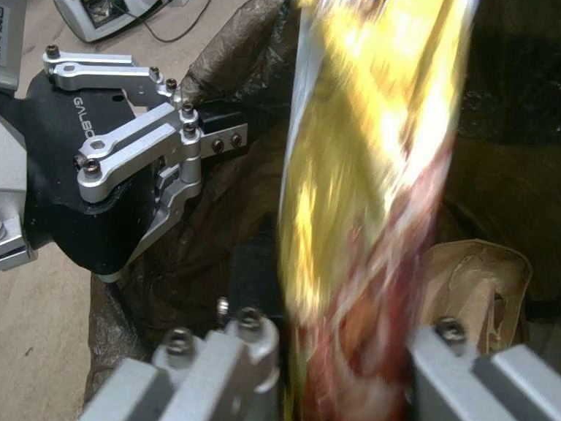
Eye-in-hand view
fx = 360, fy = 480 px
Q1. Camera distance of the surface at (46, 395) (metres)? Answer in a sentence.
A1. The distance between the camera and the surface at (46, 395) comes out to 0.7 m.

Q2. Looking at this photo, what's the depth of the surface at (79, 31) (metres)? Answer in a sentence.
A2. Looking through the camera, the surface at (79, 31) is about 1.5 m away.

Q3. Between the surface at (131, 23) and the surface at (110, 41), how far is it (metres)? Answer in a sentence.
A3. A straight line from the surface at (110, 41) to the surface at (131, 23) would be 0.1 m long.

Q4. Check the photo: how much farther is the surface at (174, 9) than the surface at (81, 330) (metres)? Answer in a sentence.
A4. The surface at (174, 9) is more remote from the camera than the surface at (81, 330) by 0.7 m.

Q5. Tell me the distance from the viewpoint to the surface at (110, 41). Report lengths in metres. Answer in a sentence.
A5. From the lens, the surface at (110, 41) is about 1.4 m away.

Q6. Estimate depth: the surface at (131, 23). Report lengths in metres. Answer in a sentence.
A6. From the viewpoint of this photo, the surface at (131, 23) is 1.5 m away.

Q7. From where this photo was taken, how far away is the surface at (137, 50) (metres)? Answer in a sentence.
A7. The estimated depth of the surface at (137, 50) from the camera is 1.3 m.

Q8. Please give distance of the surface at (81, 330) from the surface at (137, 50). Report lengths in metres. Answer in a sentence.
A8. In the real scene, the surface at (81, 330) and the surface at (137, 50) are separated by 0.9 m, point to point.

